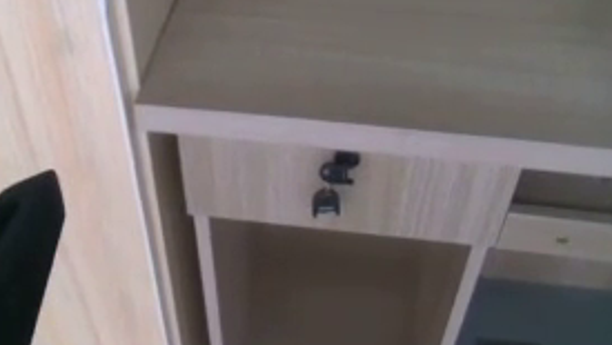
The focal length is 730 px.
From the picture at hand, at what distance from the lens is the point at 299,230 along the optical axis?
110.2cm

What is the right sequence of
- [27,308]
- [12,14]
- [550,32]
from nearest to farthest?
[27,308] → [12,14] → [550,32]

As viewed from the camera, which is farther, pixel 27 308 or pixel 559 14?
pixel 559 14

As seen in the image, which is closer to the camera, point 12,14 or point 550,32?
point 12,14

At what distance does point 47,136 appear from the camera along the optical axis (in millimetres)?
567

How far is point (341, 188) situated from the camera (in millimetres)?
595

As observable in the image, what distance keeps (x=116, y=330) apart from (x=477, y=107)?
431 millimetres

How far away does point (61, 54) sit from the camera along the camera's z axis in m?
0.52

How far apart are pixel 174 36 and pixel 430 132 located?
0.22 metres

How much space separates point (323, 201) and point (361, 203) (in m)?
0.04

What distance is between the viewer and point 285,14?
2.072 ft

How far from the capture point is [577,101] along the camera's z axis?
0.57 meters

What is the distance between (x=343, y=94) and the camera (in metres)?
0.56

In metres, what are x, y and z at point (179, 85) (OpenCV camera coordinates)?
(-0.099, -0.065, 0.561)

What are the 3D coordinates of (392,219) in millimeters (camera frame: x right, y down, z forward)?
(71, 41, 621)

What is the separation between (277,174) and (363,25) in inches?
5.81

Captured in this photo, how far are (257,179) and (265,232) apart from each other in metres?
0.51

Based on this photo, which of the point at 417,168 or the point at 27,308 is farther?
the point at 417,168

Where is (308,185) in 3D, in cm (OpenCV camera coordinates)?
(0.0, 1.2, 59.3)

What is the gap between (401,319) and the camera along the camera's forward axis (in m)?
1.01

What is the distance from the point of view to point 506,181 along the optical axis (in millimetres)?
583

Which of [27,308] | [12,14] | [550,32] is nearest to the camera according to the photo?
[27,308]

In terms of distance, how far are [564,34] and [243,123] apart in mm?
284
